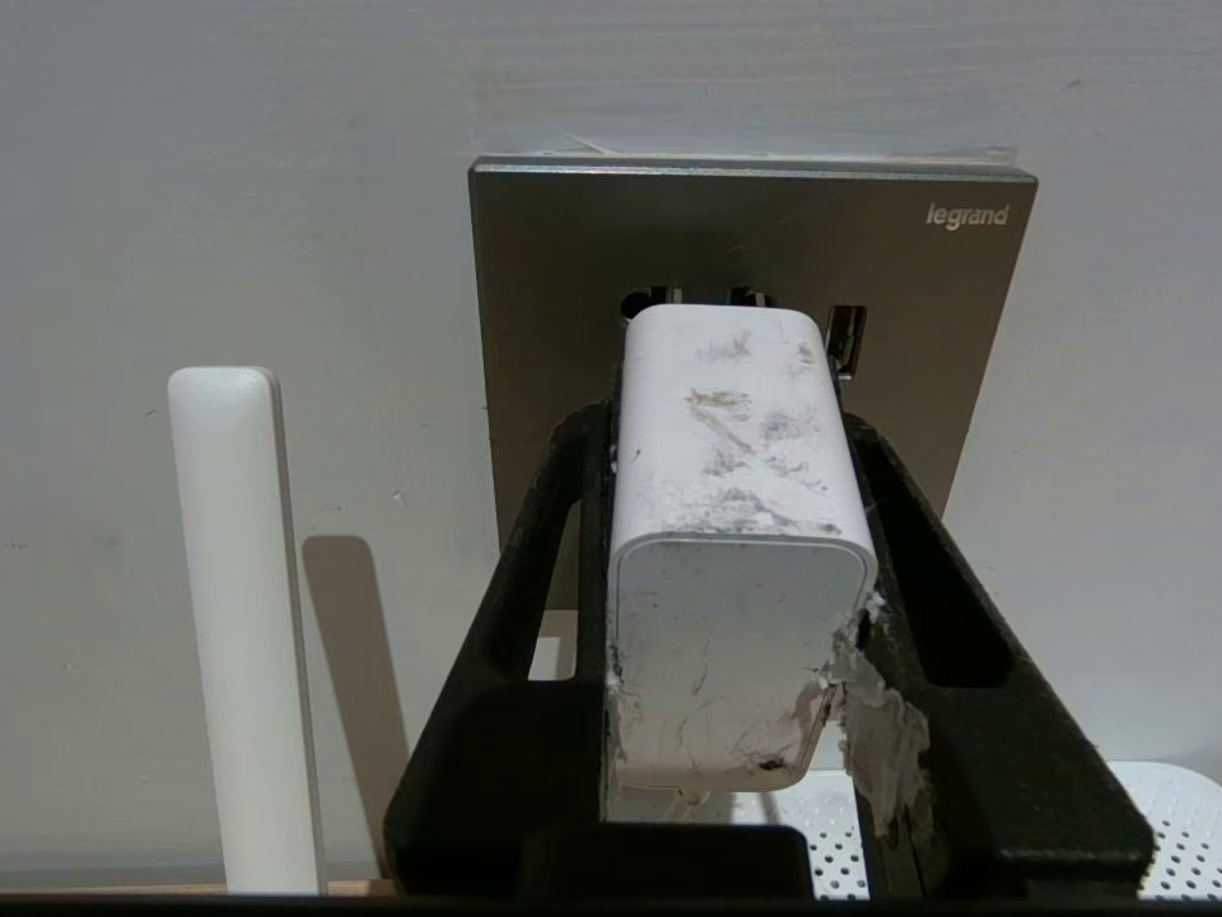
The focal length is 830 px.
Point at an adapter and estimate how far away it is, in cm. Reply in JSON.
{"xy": [738, 547], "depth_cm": 9.4}
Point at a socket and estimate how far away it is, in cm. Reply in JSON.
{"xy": [744, 255], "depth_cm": 12.7}
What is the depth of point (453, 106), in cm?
12.3
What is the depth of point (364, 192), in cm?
12.9
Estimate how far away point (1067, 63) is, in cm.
12.4
